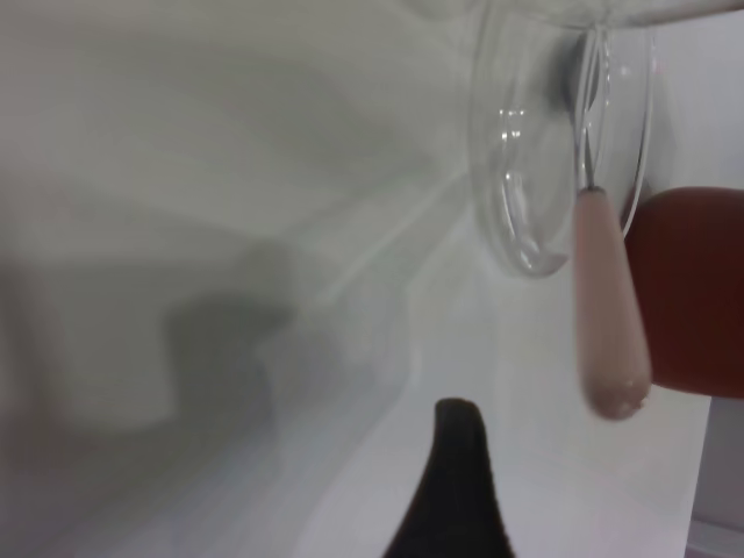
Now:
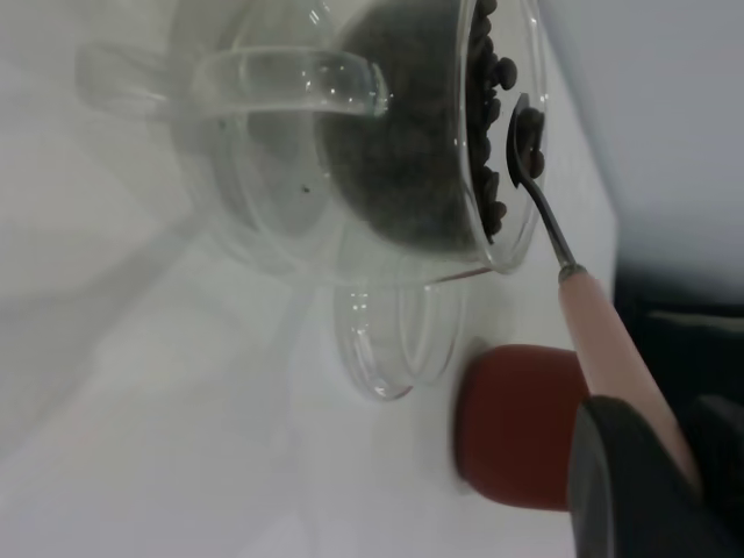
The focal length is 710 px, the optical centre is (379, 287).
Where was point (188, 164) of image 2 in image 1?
out of view
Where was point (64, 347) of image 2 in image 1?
[65, 80]
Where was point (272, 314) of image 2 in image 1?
[408, 97]
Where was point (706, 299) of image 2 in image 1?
out of view
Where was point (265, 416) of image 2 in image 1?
[396, 255]
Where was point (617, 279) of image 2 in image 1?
out of view
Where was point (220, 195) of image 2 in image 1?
out of view
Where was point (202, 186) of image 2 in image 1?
out of view
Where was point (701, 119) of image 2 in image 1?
out of view
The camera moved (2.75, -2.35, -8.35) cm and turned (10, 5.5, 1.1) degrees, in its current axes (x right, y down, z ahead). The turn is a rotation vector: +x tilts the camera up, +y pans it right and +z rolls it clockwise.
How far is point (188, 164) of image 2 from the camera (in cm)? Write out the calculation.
In image 1: out of view, so can't triangulate
Depth by eye: about 20.7 cm
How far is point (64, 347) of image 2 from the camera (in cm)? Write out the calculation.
In image 1: (65, 80)
Lens distortion: small
With the camera's turn undone = (65, 80) rotated by (-10, -5.5, -1.1) degrees = (-11, 209)
Parallax in y = 209 - 347 = -138 px
Pixels from centre = 209 - 287 = -78 px
Depth = (focal length * move down - pixels from centre * move ahead) / parallax = (710 * (-2.35) - (-78) * (-8.35)) / (-138) = (-1668.5 - 651.3) / (-138) = -2319.8 / (-138) = 16.8 cm
